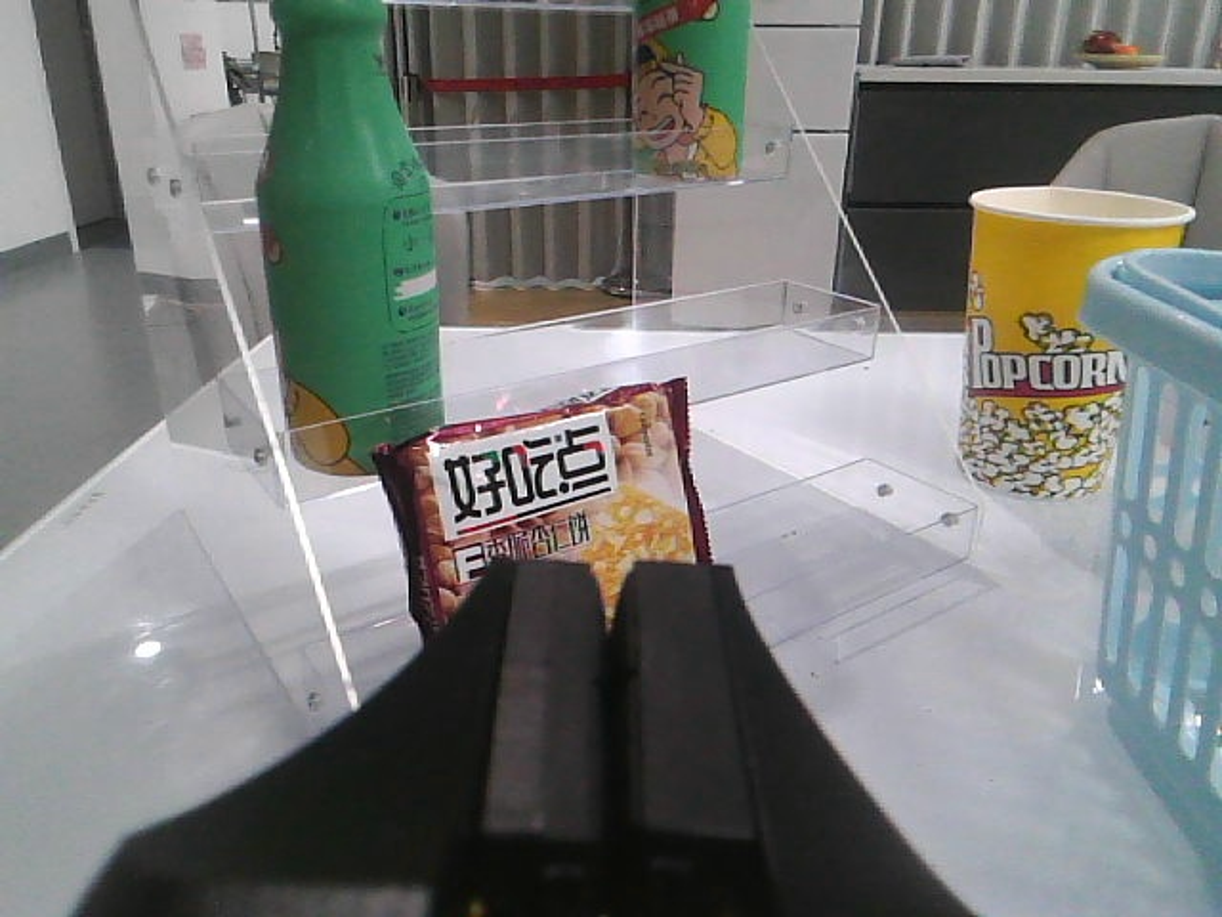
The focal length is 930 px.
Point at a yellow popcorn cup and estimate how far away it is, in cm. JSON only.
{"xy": [1049, 335], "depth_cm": 54.5}
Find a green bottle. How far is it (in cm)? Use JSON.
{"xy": [348, 251], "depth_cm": 34.9}
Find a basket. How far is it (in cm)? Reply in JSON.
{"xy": [1165, 480], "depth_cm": 33.5}
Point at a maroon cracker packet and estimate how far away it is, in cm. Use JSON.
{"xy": [556, 501], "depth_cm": 37.2}
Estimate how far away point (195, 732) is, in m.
0.386
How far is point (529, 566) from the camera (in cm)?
11.3
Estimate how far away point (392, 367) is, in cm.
37.0
